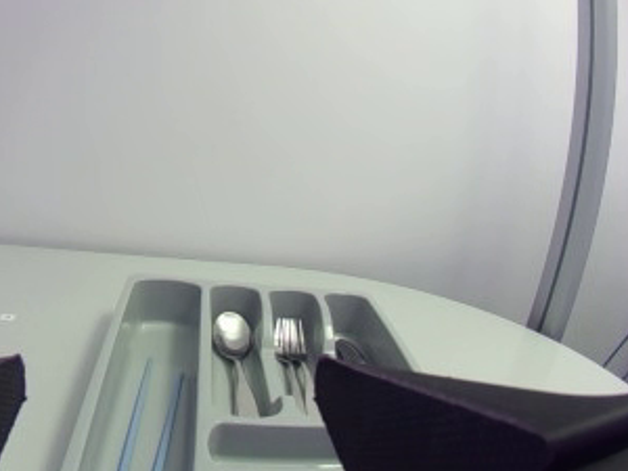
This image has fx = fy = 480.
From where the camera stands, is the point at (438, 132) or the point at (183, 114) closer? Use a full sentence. The point at (438, 132) and the point at (183, 114) differ in depth, and the closer of them is the point at (183, 114).
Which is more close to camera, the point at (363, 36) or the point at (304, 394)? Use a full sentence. Of the point at (363, 36) and the point at (304, 394), the shallower in depth is the point at (304, 394).
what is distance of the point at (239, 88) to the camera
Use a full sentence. The point at (239, 88) sits 71.8 cm from the camera.
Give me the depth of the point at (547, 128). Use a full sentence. Along the camera's viewing axis, the point at (547, 128) is 88.9 cm out.
